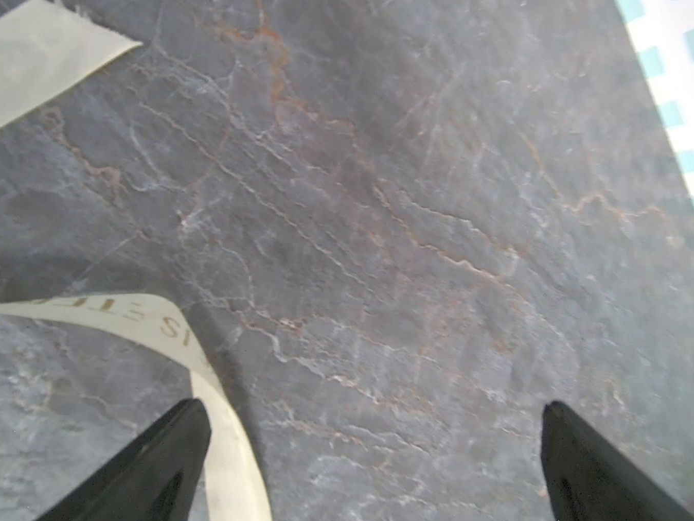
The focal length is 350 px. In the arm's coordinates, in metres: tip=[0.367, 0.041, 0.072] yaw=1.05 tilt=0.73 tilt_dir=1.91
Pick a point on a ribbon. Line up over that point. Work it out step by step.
Ribbon: at (230, 439)
Going straight down, the gripper lands at: (292, 357)
Offset right in the picture ≈ -0.025 m
Offset up in the picture ≈ -0.025 m
Picture right, in the arm's axes = (cos(yaw), sin(yaw)) = (cos(1.05), sin(1.05)) = (0.498, 0.867)
Picture up, in the arm's axes = (-sin(yaw), cos(yaw)) = (-0.867, 0.498)
Move = offset right × picture right + offset up × picture up = -0.025 × (0.498, 0.867) + (-0.025) × (-0.867, 0.498) = (0.009, -0.034) m
Target = tip + move = (0.367, 0.041) + (0.009, -0.034) = (0.376, 0.007) m
Length of the move = √(0.009² + (-0.034)²) = 0.035 m
Lined up already (within 0.02 m)? 0.035 ≥ 0.02, so no
